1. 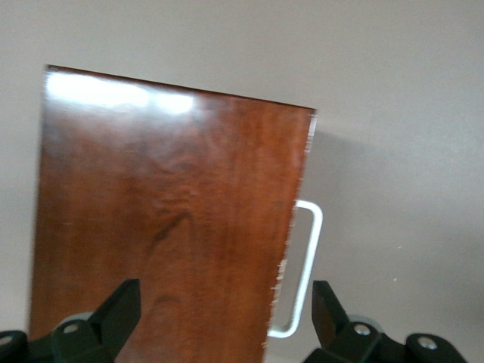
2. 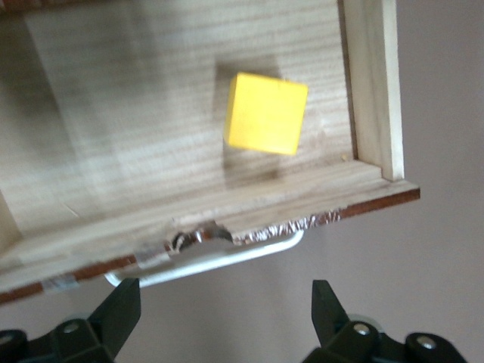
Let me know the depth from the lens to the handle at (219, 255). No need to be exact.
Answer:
Approximately 10 in.
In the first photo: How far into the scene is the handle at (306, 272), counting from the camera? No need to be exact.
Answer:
Roughly 13 in.
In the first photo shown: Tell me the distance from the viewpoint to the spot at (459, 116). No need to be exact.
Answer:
The depth is 17 in.
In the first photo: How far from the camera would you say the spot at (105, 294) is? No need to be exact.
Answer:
The spot at (105, 294) sits about 12 in away.
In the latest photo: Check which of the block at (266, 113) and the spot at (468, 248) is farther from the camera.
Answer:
It's the spot at (468, 248).
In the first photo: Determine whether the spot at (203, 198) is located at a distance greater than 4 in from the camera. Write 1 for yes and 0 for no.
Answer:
1
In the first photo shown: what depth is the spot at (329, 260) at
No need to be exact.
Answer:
Maybe 19 in.
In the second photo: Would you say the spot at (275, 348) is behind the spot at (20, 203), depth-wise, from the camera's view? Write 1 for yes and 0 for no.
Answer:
1
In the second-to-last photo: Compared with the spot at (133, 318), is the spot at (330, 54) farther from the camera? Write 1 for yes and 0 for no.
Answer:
1
